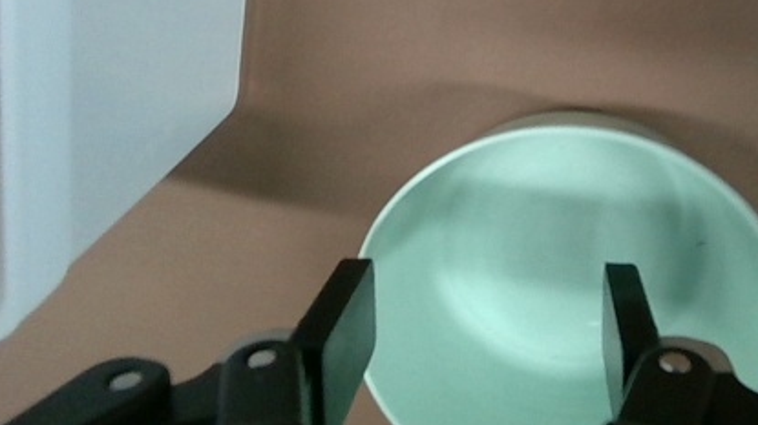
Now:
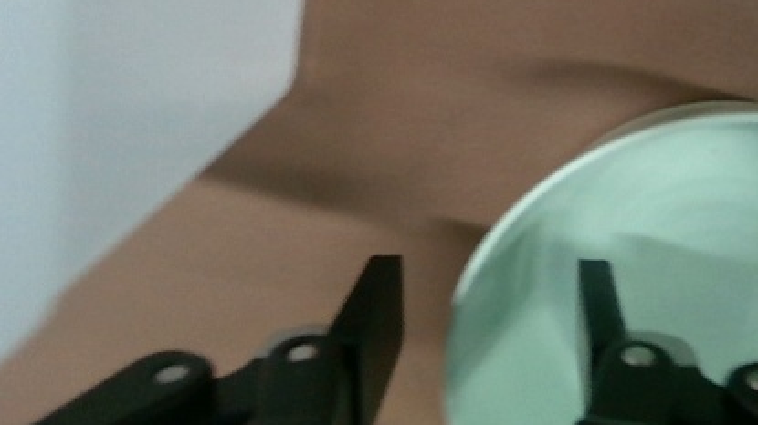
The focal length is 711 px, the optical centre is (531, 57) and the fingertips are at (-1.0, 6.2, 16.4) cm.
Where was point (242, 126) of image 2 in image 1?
[198, 139]
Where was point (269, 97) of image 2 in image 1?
[219, 114]
